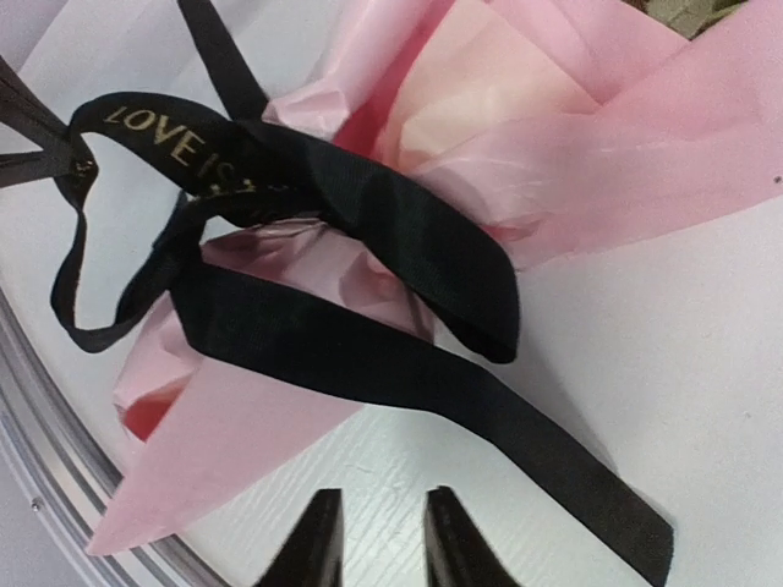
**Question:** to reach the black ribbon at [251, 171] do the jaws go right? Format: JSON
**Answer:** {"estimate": false}

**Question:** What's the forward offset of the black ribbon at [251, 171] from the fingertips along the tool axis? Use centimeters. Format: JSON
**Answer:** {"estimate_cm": 7.0}

